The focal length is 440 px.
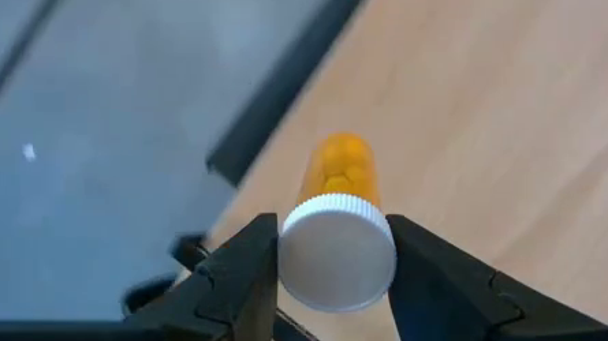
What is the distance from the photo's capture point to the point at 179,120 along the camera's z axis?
1.380m

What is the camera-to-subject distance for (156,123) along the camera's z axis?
1399 mm

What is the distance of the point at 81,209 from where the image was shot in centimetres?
144.2

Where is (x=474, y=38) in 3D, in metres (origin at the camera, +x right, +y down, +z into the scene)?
(0.088, -0.068, 0.227)

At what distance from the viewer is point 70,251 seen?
143.8 cm

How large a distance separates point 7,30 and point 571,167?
190.1 cm

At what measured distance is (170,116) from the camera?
1.388 meters

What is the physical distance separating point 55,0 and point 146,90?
532 millimetres

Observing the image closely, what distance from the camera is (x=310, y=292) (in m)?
0.096

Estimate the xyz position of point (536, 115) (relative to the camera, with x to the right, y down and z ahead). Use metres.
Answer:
(0.114, -0.027, 0.217)

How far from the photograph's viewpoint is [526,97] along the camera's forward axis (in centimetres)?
21.9

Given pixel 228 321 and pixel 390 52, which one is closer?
pixel 228 321

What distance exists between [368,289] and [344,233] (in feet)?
0.044

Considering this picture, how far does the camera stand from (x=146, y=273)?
4.482 feet

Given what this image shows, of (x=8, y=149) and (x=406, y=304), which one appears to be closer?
(x=406, y=304)

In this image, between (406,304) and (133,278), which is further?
(133,278)

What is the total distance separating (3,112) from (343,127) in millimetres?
1723

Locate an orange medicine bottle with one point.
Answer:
[339,169]
